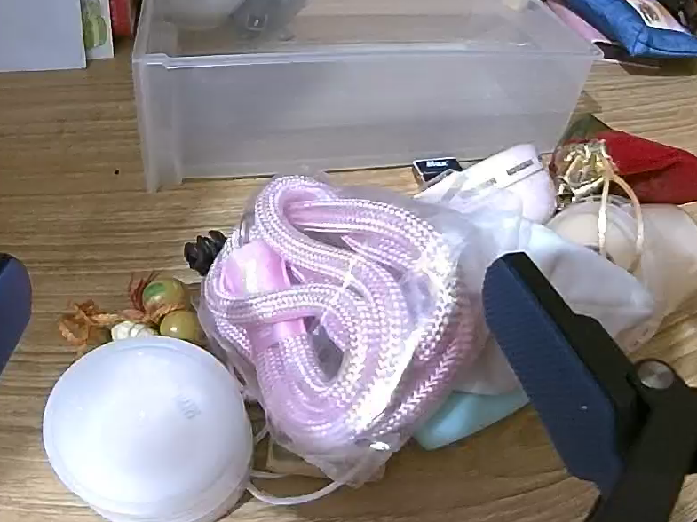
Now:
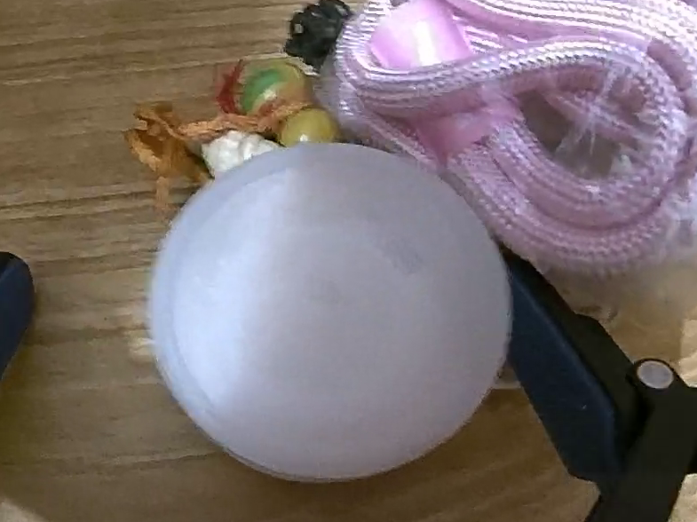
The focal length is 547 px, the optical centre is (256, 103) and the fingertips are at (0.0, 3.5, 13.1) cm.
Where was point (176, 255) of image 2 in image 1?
[61, 392]
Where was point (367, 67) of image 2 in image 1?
[218, 287]
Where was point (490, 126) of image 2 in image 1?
[279, 337]
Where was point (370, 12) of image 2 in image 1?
[227, 248]
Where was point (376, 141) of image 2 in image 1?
[217, 336]
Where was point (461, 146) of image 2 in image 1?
[264, 347]
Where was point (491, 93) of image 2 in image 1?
[276, 317]
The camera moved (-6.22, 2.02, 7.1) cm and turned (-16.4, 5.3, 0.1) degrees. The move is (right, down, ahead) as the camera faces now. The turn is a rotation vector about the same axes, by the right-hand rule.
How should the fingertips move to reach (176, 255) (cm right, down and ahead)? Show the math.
In image 1: (61, 392)
Lens distortion: too large to triangulate
Depth ≈ 9.2 cm
Right of the camera = (x - centre x) × depth / focal length = (176 - 256) × 9.2 / 547 = -1.3 cm
Down from the camera = (y - centre y) × depth / focal length = (255 - 103) × 9.2 / 547 = 2.6 cm
Offset = (right, down, depth) - fingertips = (-1.3, 2.6, 9.2) - (0.0, 3.5, 13.1) = (-1.3, -0.9, -3.9) cm
Between the fingers? maybe
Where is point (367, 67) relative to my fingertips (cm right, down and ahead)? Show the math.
In image 1: (218, 287)
Lens distortion: small
Corrected for the turn = (218, 287) rotated by (16.4, -5.3, -0.1) degrees = (170, 125)
Disparity in x = 170 - 367 = -197 px
Pixels from centre = 170 - 256 = -86 px
Depth = (focal length × move right - pixels from centre × move ahead) / disparity = (547 × (-6.22) - (-86) × 7.1) / (-197) = (-3402.34 - (-610.6)) / (-197) = -2791.74 / (-197) = 14.2 cm
Right of the camera = (x - centre x) × depth / focal length = (367 - 256) × 14.2 / 547 = 2.9 cm
Down from the camera = (y - centre y) × depth / focal length = (67 - 103) × 14.2 / 547 = -0.9 cm
Offset = (right, down, depth) - fingertips = (2.9, -0.9, 14.2) - (0.0, 3.5, 13.1) = (2.9, -4.4, 1.1) cm
Between the fingers? no
